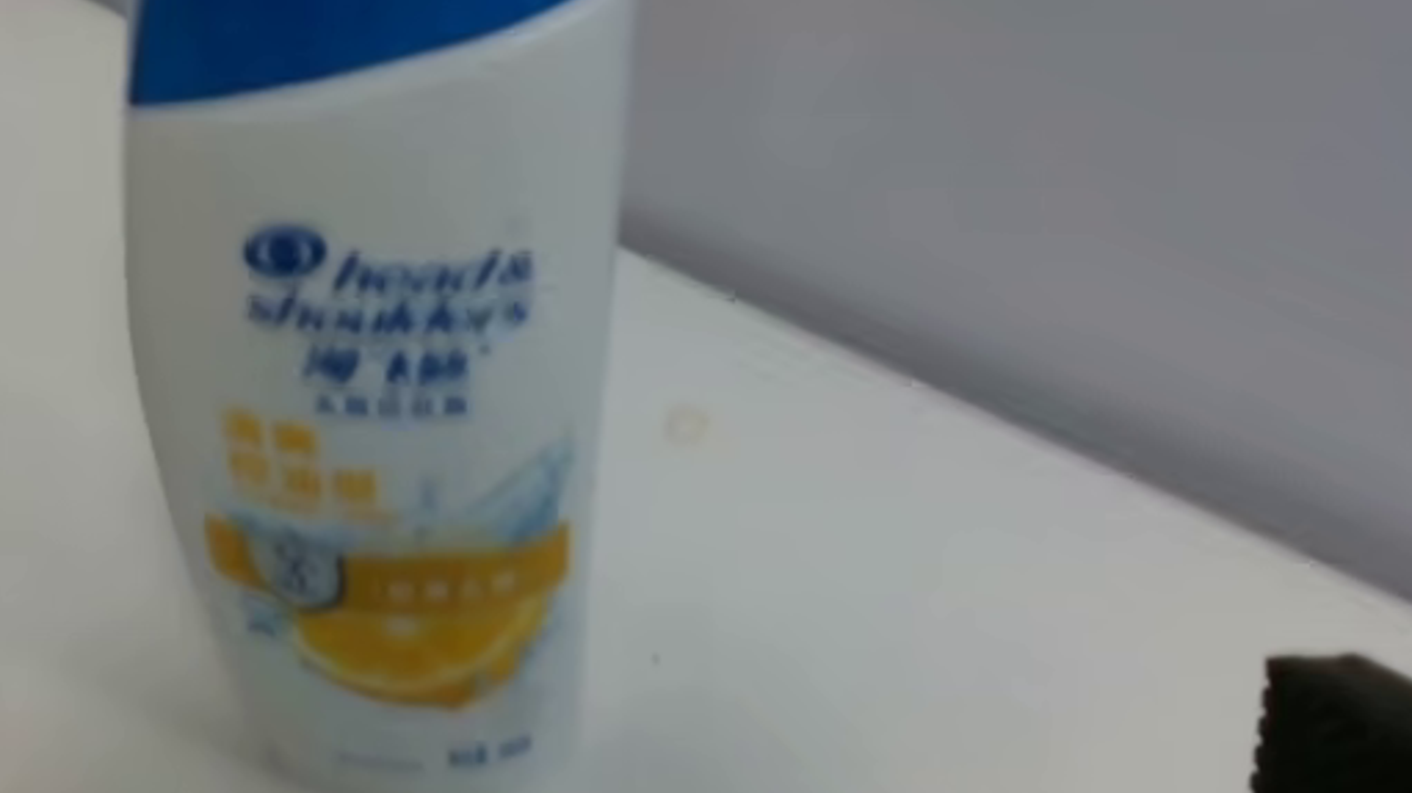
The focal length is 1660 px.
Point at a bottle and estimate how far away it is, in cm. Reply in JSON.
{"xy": [390, 382], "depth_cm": 19.4}
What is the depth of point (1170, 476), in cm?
34.8
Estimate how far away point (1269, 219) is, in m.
0.298
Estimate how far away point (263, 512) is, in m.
0.214
